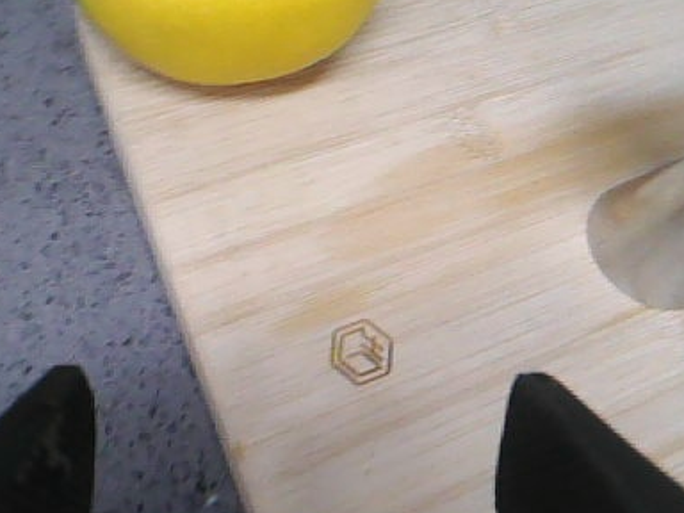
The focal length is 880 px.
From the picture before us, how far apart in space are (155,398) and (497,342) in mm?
93

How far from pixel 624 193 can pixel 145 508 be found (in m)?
0.16

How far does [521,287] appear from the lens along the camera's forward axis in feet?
0.82

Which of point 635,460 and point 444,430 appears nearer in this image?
point 635,460

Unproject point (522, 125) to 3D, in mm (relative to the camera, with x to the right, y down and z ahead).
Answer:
(56, -41, 273)

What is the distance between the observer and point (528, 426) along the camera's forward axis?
107 mm

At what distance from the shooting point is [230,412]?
220 millimetres

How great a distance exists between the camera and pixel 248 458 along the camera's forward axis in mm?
216

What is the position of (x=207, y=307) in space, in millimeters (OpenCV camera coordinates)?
(-35, 13, 229)

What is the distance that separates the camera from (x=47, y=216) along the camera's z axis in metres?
0.25

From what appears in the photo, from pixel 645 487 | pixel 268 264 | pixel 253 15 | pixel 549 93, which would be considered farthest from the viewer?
pixel 549 93

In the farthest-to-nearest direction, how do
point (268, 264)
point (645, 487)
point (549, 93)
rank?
point (549, 93) > point (268, 264) > point (645, 487)

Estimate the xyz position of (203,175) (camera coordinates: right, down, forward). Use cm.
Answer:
(-3.9, -2.3, 24.5)

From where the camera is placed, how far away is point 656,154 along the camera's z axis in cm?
28.0

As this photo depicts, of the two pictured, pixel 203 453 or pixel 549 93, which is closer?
pixel 203 453

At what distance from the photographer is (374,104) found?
0.874 ft

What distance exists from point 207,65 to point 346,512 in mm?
118

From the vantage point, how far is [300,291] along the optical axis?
0.774 feet

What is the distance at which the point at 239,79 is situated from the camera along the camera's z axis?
9.45 inches

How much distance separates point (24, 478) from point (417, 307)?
162 millimetres

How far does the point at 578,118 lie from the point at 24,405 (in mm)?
219

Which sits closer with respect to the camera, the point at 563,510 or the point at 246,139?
the point at 563,510

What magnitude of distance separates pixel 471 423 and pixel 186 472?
74 mm
